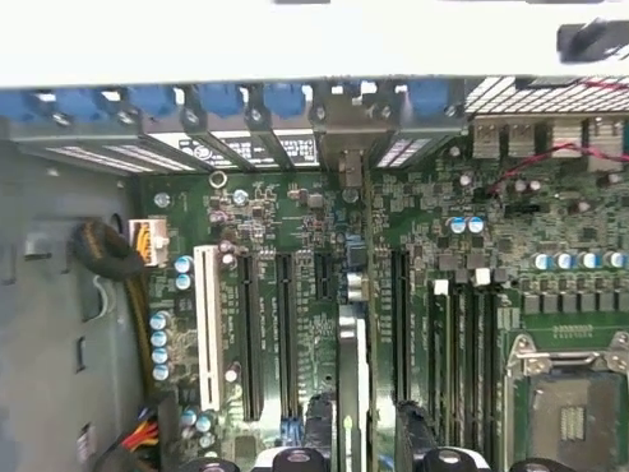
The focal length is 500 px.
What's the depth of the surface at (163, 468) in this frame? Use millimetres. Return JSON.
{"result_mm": 251}
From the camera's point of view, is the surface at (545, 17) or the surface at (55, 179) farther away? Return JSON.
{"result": "surface at (55, 179)"}
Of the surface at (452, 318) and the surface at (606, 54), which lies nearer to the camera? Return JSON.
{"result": "surface at (606, 54)"}
